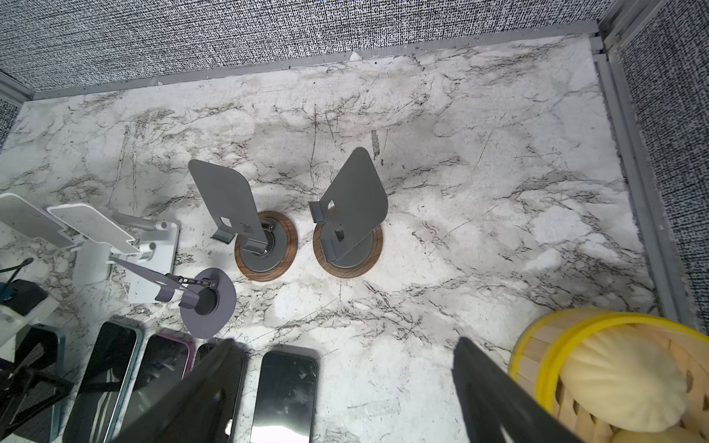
the phone at (284,409) lateral side:
left
axial distance tip to the phone at (284,409):
10cm
the phone at (284,409) above/below tool axis (wrist cam):
23cm down
